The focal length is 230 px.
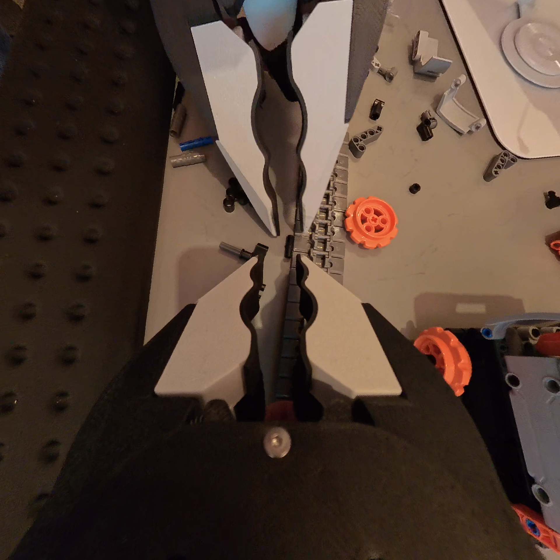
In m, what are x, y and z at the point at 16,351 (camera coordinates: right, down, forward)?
(-0.131, 0.036, 0.117)

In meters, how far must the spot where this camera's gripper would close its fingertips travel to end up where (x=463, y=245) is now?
0.152

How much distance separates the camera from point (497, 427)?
13.2 centimetres

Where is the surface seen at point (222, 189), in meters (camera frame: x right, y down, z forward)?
(-0.042, -0.067, 0.172)

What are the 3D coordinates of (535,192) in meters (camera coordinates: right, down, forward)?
(0.229, -0.078, 0.210)

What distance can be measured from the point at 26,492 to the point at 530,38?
0.511 metres

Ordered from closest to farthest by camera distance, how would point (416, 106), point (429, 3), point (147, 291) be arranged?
point (147, 291) → point (416, 106) → point (429, 3)

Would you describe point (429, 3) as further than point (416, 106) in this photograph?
Yes

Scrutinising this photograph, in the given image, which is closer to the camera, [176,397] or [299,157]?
[176,397]

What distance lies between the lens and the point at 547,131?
0.222 metres

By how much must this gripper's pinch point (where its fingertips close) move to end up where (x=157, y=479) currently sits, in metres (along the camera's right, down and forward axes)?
(-0.023, 0.052, -0.108)

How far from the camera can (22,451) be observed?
4.31 inches

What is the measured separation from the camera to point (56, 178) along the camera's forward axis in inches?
5.39

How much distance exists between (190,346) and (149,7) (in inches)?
9.72

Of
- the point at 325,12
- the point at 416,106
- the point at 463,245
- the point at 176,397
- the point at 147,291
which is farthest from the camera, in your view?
the point at 416,106

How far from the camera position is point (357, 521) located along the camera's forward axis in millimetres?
40

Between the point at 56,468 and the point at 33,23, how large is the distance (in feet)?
0.876

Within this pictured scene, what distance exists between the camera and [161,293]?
15.2 centimetres

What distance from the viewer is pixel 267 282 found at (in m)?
0.163

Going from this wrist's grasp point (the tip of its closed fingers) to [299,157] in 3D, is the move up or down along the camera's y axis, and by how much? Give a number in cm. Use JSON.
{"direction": "up", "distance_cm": 5.0}

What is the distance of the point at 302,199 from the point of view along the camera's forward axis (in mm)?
138

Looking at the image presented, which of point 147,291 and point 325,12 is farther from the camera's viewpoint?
point 147,291

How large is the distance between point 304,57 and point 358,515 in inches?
5.88

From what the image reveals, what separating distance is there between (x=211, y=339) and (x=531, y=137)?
0.329m

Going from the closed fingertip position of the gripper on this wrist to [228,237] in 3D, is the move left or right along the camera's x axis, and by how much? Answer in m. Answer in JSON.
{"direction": "left", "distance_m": 0.037}

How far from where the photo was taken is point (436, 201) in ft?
0.638

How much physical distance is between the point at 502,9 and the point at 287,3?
32.1 cm
